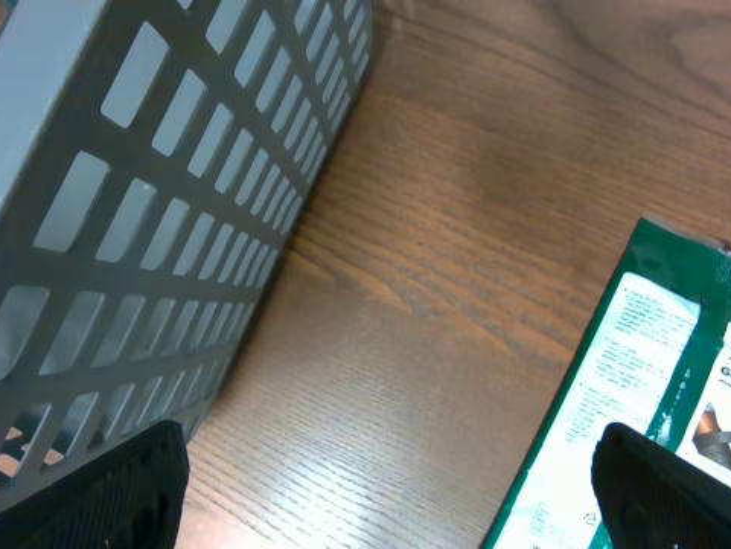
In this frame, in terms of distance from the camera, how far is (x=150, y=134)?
0.140 m

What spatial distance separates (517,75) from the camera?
35.3 cm

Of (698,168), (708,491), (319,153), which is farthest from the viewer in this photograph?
(698,168)

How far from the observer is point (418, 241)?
348 mm

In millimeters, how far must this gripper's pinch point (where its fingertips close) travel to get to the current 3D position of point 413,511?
264

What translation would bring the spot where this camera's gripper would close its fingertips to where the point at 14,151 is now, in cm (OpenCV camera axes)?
(-6.3, -5.5, -0.8)

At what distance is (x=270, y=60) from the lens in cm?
18.9

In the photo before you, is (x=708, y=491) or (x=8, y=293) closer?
(x=708, y=491)

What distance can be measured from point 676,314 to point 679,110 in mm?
143

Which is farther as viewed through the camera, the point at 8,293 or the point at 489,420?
the point at 489,420

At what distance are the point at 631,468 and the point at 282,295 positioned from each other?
29.7 centimetres

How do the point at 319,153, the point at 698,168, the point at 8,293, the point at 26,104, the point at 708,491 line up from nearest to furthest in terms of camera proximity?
the point at 708,491 → the point at 26,104 → the point at 8,293 → the point at 319,153 → the point at 698,168

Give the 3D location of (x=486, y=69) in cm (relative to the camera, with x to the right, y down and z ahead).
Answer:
(8.8, -14.9, 35.6)

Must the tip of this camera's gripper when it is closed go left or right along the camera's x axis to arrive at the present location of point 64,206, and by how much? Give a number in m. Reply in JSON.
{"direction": "left", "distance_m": 0.075}

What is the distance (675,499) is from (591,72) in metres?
0.349

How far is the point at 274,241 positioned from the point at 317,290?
0.221ft

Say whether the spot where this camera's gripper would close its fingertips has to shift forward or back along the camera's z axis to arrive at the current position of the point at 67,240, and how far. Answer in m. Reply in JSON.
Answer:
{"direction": "forward", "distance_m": 0.032}

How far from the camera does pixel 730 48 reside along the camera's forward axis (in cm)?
33.3

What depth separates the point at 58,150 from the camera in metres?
0.102

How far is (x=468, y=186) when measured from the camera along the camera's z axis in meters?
0.347

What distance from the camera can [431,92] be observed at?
36.0 cm

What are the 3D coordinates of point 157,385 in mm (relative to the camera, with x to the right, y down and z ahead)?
(-91, 48, 220)

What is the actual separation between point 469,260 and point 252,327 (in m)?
0.161

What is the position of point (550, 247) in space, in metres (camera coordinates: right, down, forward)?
(0.127, -0.018, 0.334)

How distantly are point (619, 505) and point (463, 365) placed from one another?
251mm

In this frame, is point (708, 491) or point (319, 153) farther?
point (319, 153)

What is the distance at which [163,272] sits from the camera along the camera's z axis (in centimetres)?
18.1
